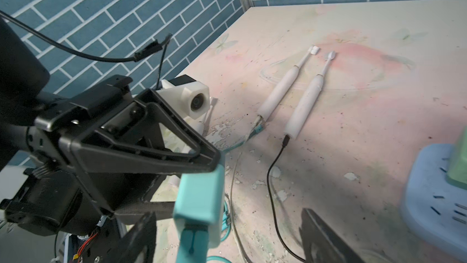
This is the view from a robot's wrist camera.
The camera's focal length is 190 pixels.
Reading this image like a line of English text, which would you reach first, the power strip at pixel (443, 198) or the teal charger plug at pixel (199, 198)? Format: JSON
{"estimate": "the teal charger plug"}

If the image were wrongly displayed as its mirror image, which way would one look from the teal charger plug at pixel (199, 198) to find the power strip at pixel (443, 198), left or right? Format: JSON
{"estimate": "left"}

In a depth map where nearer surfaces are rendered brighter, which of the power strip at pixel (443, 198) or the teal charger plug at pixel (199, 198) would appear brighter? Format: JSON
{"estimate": "the teal charger plug"}

